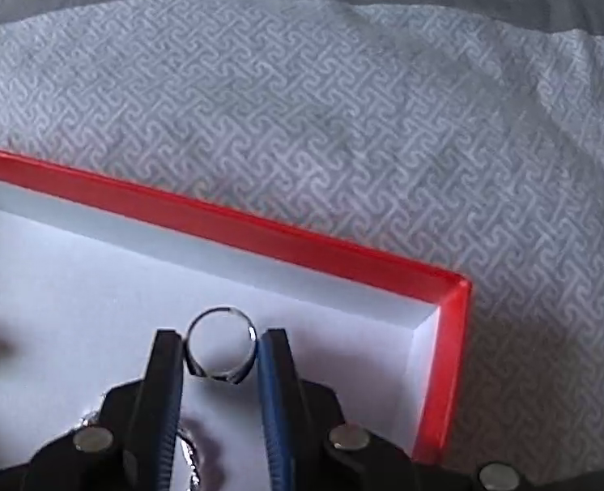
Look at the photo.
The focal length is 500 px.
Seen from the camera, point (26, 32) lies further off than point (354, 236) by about 31 millimeters.
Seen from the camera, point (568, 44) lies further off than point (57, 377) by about 71 millimeters.
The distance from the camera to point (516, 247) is 146 millimeters.
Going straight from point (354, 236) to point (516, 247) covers 53 millimeters.
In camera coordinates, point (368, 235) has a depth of 141 millimeters.
